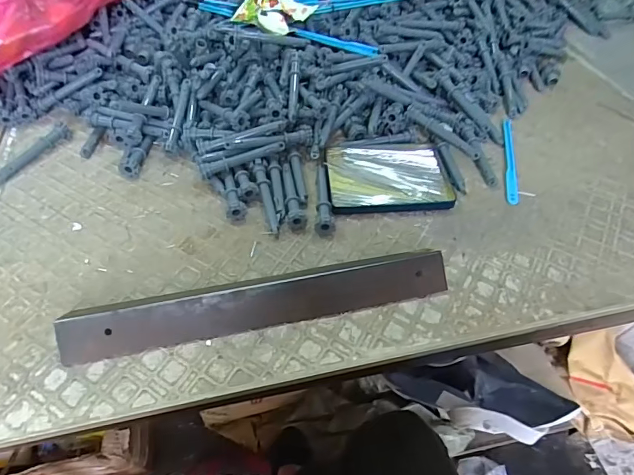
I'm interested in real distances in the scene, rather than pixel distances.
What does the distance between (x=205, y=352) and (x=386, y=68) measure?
0.39 meters

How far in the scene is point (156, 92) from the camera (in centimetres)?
49.3

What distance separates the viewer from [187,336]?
33.7 cm

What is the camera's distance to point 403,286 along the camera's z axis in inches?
14.30

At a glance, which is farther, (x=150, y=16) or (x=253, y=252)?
(x=150, y=16)

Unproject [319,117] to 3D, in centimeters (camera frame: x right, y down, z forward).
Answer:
(0.2, -13.6, 47.6)

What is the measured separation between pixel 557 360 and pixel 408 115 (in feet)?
2.30

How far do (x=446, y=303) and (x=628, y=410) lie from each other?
2.170 feet

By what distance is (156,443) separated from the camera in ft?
3.11

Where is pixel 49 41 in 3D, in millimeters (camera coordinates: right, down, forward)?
(-330, -241, 510)

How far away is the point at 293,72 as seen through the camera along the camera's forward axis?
49.4 cm

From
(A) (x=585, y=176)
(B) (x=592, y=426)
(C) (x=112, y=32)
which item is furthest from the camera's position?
(B) (x=592, y=426)

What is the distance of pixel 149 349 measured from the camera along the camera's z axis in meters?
0.33

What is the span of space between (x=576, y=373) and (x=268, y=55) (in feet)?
2.70

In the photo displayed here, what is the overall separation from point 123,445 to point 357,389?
507 mm

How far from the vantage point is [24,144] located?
18.92 inches

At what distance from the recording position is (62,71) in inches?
20.03

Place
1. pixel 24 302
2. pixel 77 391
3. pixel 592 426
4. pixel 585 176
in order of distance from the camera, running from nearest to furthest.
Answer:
pixel 77 391, pixel 24 302, pixel 585 176, pixel 592 426

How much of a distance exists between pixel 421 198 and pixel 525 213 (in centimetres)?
10.5

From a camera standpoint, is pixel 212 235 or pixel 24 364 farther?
pixel 212 235

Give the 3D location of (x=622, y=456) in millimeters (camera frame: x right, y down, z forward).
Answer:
(643, 463, 902)

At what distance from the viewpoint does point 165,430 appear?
3.158 ft
